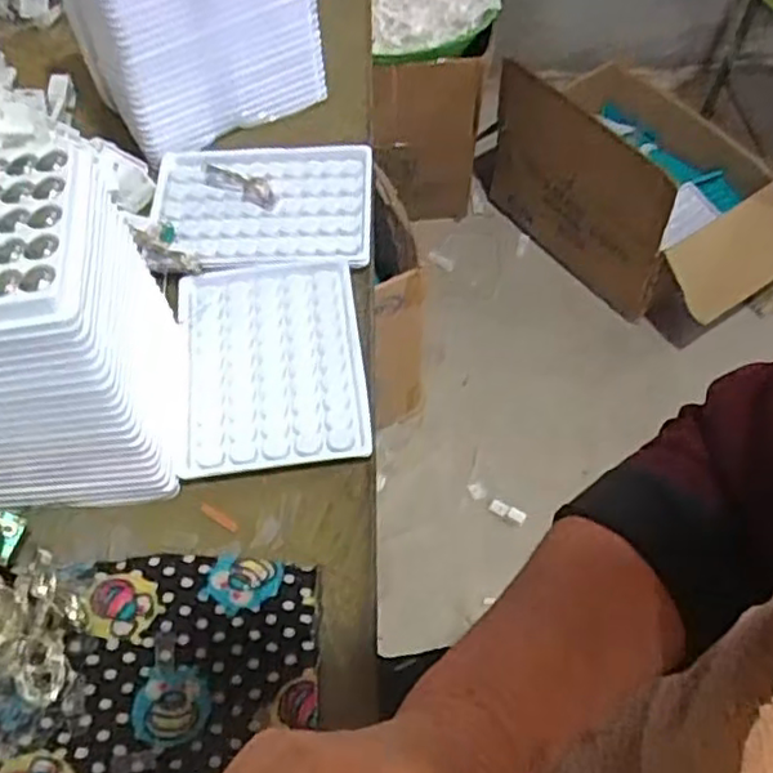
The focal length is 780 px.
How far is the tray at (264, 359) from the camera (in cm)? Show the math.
Opposite edges: (273, 265), (273, 470)
Actual span ≈ 10.7 cm
Span in the image = 470 - 265 = 205 px
Depth = focal length × actual span / span in the image = 780 × 10.7 / 205 = 40.7 cm
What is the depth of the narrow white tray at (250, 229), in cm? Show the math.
Opposite edges: (150, 208), (372, 208)
Actual span ≈ 13.2 cm
Span in the image = 372 - 150 = 222 px
Depth = focal length × actual span / span in the image = 780 × 13.2 / 222 = 46.4 cm
